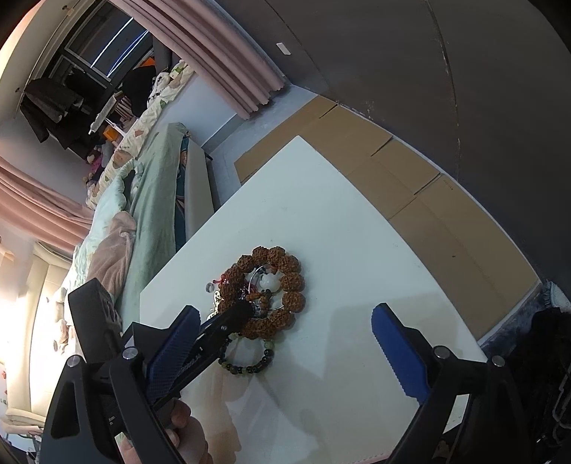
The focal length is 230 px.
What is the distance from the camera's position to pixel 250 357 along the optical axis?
0.201 m

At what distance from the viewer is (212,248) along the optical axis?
31.3 cm

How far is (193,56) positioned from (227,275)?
150.1 cm

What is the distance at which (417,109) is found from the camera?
1.654ft

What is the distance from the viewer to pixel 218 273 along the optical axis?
283mm

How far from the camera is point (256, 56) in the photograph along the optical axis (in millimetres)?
1196

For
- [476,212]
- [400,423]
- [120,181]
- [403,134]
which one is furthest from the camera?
[120,181]

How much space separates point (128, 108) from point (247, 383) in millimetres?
2571

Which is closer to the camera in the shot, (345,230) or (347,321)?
(347,321)

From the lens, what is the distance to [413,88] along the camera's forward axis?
0.445 metres

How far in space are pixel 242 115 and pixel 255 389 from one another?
1615 mm

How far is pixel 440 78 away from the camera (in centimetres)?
32.6

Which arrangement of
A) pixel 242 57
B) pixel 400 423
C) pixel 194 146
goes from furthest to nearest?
pixel 194 146
pixel 242 57
pixel 400 423

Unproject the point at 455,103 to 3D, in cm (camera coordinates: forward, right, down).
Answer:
(34.2, 37.5, -29.0)

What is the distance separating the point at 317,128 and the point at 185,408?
1.153m

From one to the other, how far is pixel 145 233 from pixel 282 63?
1.337 metres

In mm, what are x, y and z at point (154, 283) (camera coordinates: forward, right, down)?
(385, -254, 98)

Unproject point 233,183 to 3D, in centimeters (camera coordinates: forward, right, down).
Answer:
(126.6, -29.7, -27.5)

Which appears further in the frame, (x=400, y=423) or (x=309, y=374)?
(x=309, y=374)

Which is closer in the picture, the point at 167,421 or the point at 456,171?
the point at 167,421

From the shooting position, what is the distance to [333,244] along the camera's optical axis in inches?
8.02

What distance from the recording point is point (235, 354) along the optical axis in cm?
21.3

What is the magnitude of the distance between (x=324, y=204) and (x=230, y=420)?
0.251 meters
